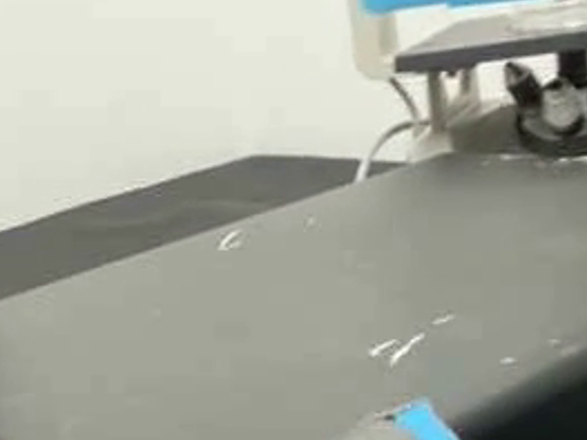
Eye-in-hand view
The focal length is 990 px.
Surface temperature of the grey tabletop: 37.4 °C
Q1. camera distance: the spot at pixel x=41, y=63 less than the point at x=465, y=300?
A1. no

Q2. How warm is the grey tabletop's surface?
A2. 37.4 °C

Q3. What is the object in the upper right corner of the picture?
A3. It looks like part of a microscope, with a dark flat stage above a cluster of stubby lenses.

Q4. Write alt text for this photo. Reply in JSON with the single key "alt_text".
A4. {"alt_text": "Blurry view across a grey tabletop with white marks, with part of a microscope-like instrument at the upper right and a pale wall behind."}

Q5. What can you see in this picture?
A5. A grey work surface with scattered white marks stretches towards a pale wall, with part of what looks like a microscope at the upper right and a bit of bright blue at the bottom.

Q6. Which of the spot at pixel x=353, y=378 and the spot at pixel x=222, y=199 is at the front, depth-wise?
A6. the spot at pixel x=353, y=378

